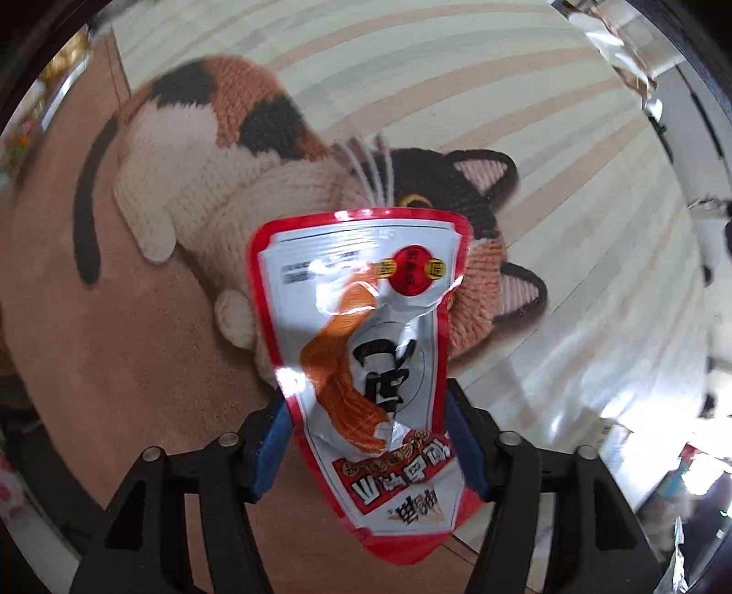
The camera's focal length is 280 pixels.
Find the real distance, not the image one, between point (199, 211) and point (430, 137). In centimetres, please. 11.7 cm
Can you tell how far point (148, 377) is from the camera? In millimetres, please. 118 mm
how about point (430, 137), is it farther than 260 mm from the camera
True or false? false
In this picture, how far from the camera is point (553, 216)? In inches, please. 4.8 in
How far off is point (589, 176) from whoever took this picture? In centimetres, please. 11.9 cm
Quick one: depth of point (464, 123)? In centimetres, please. 11.4 cm
